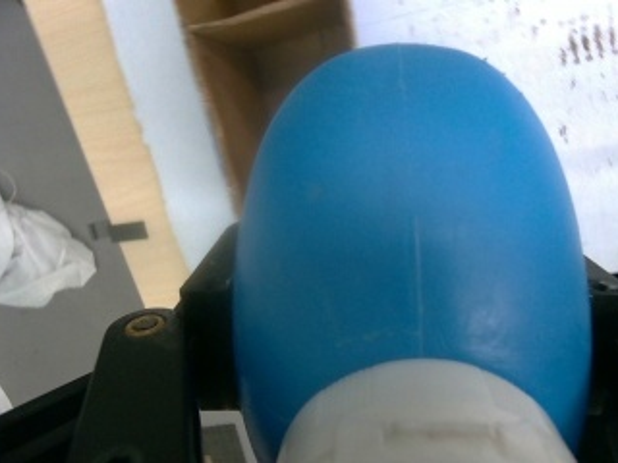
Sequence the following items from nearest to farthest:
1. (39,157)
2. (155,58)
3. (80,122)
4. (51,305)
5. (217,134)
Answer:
(217,134) < (155,58) < (80,122) < (39,157) < (51,305)

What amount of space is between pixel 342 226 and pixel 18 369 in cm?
162.9

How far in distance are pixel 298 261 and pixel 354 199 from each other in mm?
13

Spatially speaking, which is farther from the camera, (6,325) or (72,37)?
(6,325)

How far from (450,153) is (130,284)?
1.283 m

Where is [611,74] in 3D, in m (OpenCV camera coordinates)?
(0.285, -0.149, 0.371)

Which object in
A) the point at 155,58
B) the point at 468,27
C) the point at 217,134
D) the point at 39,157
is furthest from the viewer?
the point at 39,157

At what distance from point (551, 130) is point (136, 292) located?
3.747 feet

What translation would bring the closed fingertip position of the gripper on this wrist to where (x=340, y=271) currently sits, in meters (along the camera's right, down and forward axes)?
(-0.014, -0.002, -0.048)

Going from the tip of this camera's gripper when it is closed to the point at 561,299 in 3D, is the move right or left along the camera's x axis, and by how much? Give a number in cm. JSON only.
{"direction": "right", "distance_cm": 2.2}

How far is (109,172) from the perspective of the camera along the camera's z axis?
0.478 meters

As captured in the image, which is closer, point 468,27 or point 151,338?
point 151,338

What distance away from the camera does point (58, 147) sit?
1148mm

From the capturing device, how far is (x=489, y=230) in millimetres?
63

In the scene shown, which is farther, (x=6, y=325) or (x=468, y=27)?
(x=6, y=325)

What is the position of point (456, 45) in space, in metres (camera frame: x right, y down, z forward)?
(0.138, -0.174, 0.380)

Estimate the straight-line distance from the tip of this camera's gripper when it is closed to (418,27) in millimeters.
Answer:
343

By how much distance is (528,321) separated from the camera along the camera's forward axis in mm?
61

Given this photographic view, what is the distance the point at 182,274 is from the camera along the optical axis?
0.497 meters

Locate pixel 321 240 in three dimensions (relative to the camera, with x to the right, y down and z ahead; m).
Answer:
(0.002, 0.001, 0.067)

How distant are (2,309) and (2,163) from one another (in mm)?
436

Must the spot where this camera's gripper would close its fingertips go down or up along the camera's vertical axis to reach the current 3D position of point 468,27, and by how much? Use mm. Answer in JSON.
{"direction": "up", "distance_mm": 196}

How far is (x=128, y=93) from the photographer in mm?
446

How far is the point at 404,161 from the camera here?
6.7 cm

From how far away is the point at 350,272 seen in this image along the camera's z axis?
0.210ft

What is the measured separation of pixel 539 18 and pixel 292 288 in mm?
420

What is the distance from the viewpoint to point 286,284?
0.067m
